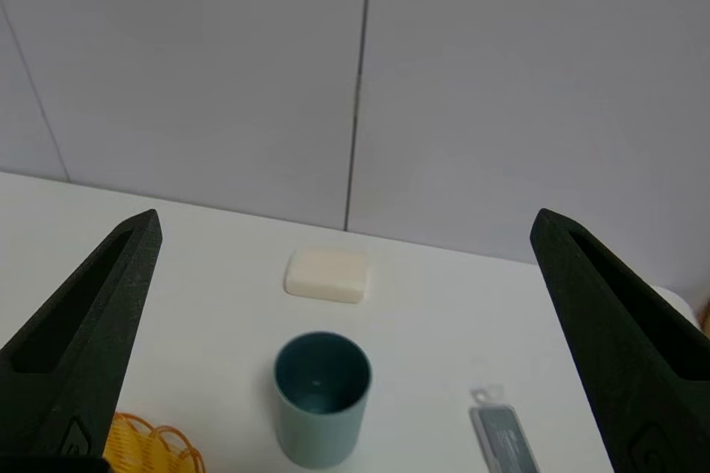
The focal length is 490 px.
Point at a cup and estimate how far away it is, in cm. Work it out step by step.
Position in the image: (323, 373)
Edge pixels: (322, 332), (322, 468)
Apparent size = 468 - 332 = 136 px
Physical size ~ 11.2 cm
Depth = focal length * physical size / apparent size = 490 * 11.2 / 136 = 40.4 cm
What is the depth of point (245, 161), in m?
0.588
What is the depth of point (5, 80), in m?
0.600
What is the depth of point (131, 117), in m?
0.589
